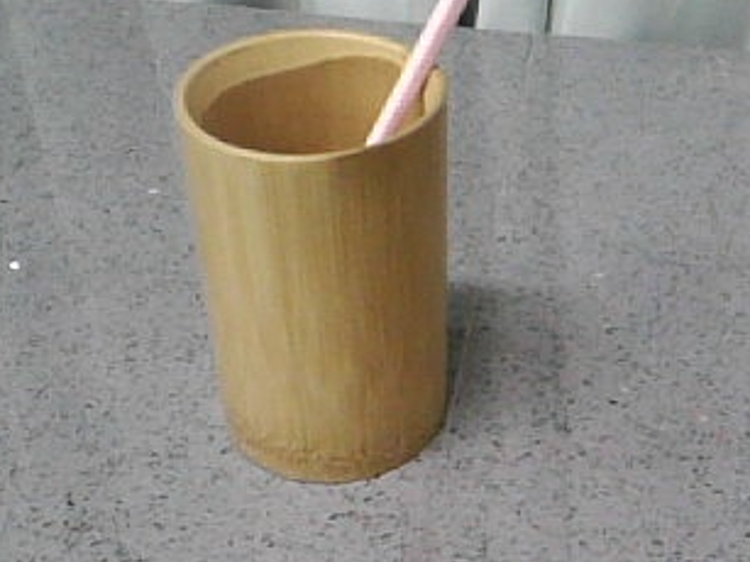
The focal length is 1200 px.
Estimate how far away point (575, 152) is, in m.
0.592
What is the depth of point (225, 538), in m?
0.390
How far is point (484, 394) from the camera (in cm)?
44.9
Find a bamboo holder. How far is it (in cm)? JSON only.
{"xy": [316, 226], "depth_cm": 33.9}
